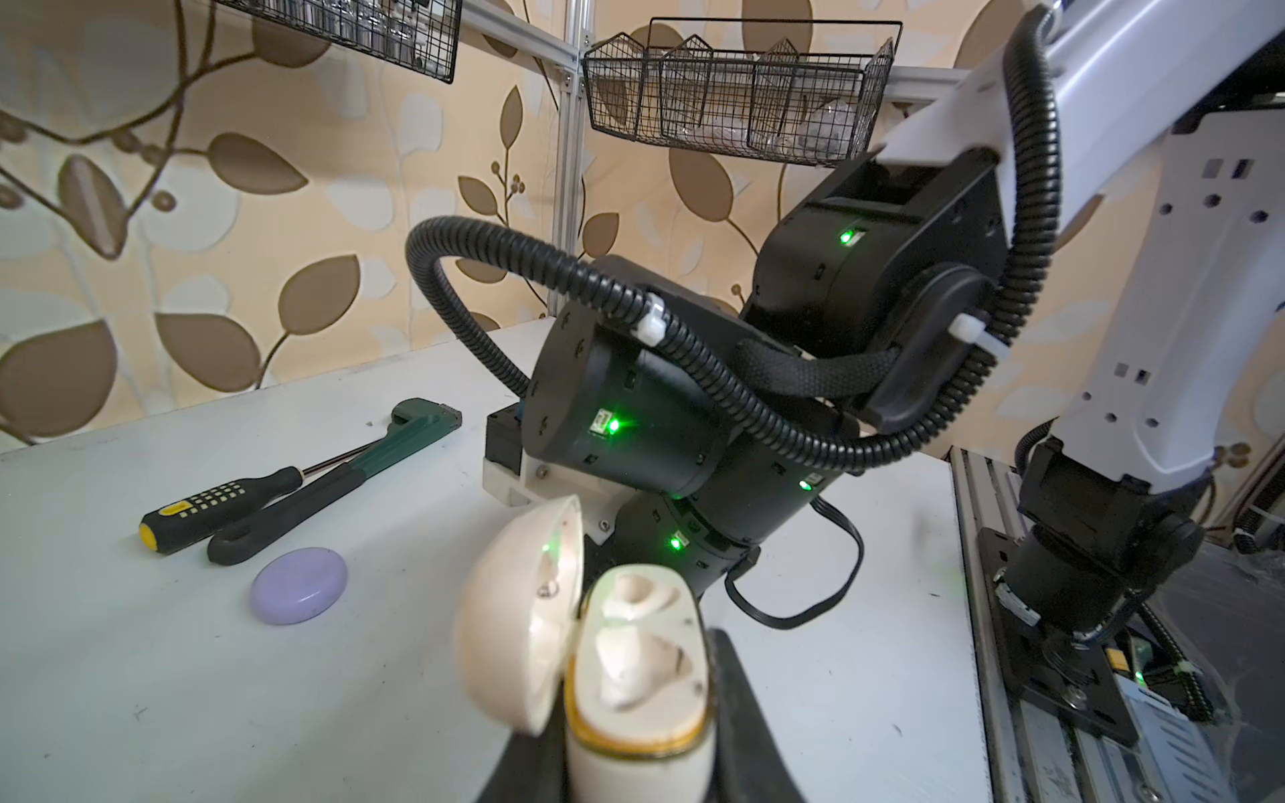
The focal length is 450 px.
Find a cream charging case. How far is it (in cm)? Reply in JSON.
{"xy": [515, 654], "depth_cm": 6.6}
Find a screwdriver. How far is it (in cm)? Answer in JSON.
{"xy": [185, 522], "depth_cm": 29.8}
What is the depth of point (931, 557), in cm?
42.3
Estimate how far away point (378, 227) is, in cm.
58.3
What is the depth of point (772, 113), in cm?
57.3
